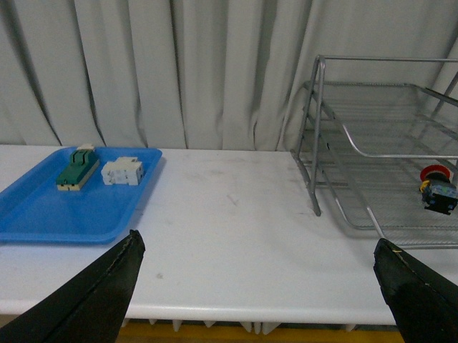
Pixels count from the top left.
[INFO] lateral correction for the button located at (436,190): 27.9 cm to the right.
[INFO] the button located at (436,190) ahead of fingertips along the gripper's axis: 25.0 cm.
